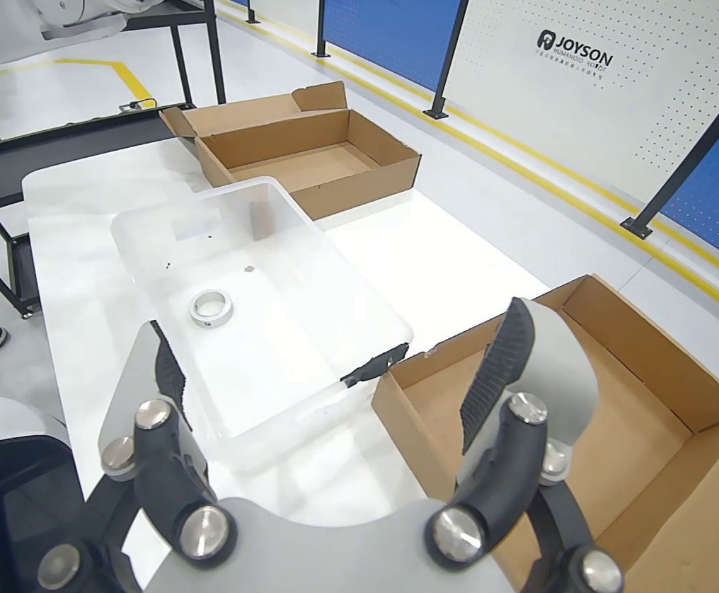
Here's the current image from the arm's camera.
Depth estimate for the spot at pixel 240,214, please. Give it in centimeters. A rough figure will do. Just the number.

46

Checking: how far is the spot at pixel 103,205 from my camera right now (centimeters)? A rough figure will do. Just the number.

51

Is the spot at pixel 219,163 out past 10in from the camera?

yep

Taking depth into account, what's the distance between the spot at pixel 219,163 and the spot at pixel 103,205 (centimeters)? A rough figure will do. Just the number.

20

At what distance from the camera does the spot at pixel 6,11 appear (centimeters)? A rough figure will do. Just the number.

27

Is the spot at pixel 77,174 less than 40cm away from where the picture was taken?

nope

